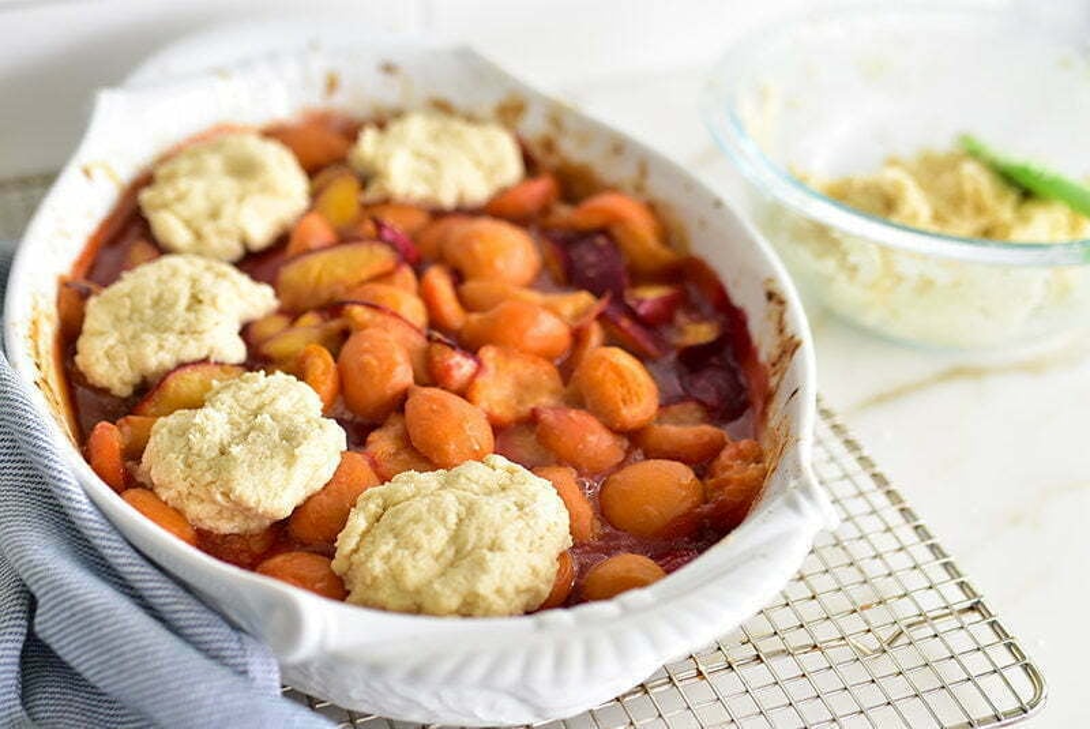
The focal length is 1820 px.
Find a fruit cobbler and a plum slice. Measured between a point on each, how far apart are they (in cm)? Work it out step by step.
Fruit cobbler: at (412, 367), depth ≈ 59.6 cm
Plum slice: at (331, 273), depth ≈ 62.8 cm
Offset in the image plane ≈ 4.4 cm
Depth offset = 62.8 - 59.6 = 3.2 cm
Straight-line distance = √(offset in the image plane² + depth offset²) = √(4.4² + 3.2²) = 5.4 cm
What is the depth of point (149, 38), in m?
0.738
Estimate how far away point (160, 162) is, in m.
0.677
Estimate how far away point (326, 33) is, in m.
0.722
